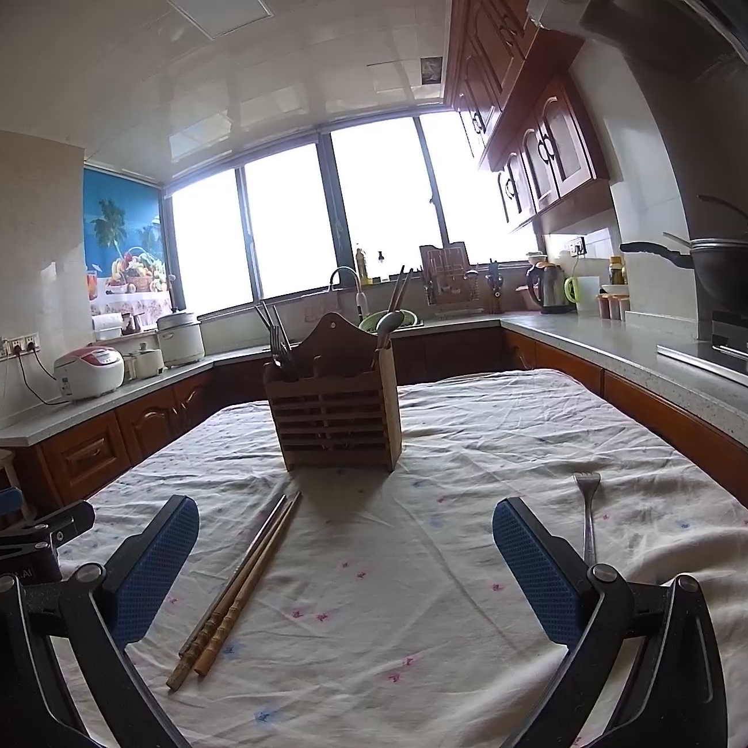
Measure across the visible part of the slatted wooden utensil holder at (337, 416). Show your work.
Real span ≈ 19.0 cm
Opposite edges: (323, 316), (338, 466)
Apparent span = √((338 - 323)² + (466 - 316)²) = 151 px
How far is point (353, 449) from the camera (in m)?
0.412
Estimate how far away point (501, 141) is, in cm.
127.2
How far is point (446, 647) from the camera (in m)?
0.159
